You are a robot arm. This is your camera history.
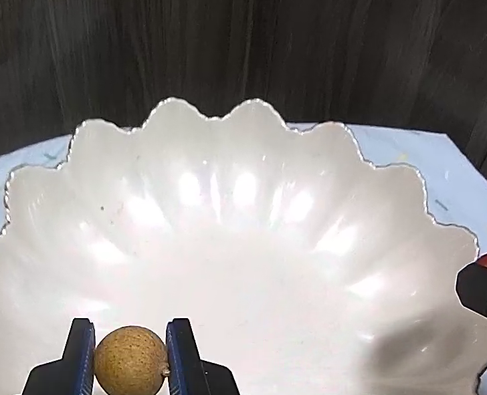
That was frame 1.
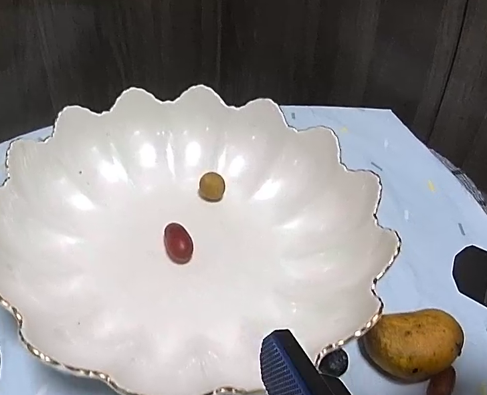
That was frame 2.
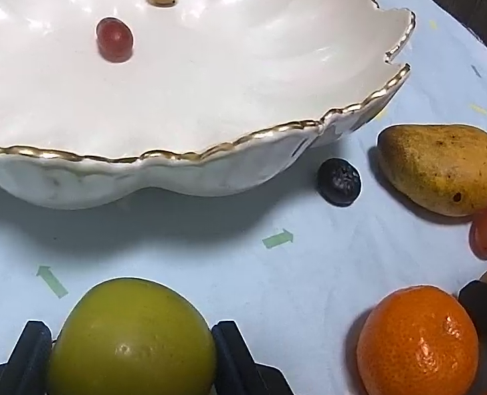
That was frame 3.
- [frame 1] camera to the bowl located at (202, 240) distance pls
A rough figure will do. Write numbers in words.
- two hundred seventy-three millimetres
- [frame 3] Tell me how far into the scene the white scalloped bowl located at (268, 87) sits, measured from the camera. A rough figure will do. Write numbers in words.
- two hundred thirteen millimetres
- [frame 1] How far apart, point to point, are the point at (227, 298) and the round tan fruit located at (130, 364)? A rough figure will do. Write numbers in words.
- one hundred fifty-five millimetres
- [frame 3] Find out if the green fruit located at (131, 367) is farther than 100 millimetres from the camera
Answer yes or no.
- no
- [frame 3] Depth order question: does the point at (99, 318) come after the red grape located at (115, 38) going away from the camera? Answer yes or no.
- no
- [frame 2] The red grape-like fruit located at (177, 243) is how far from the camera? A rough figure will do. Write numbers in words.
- two hundred ninety-one millimetres
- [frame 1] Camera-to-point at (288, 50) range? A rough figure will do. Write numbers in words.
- five hundred eighty-two millimetres
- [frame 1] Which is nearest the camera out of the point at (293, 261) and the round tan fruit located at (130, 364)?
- the round tan fruit located at (130, 364)
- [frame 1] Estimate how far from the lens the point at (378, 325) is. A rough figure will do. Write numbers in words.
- two hundred forty-four millimetres
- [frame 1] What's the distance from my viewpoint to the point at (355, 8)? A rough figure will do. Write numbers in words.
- four hundred eighty-two millimetres
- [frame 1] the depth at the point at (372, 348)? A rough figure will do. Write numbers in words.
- two hundred thirty-three millimetres
